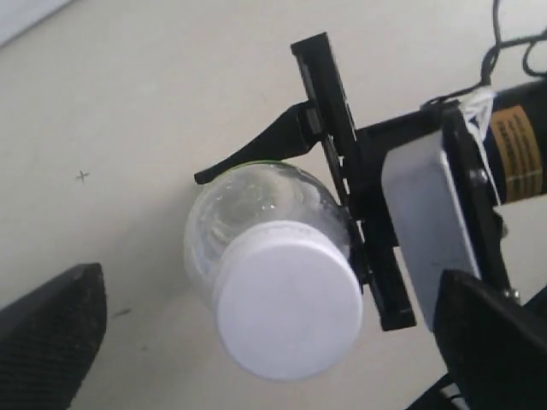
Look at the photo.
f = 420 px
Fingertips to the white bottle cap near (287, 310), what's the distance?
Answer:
It's 0.018 metres.
